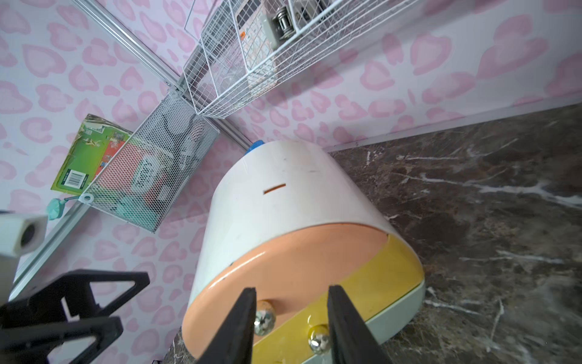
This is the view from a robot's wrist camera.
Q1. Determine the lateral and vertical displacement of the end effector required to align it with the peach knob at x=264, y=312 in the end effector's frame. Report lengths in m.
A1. 0.020 metres left, 0.066 metres down

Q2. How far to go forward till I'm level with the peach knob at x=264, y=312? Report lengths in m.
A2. 0.036 metres

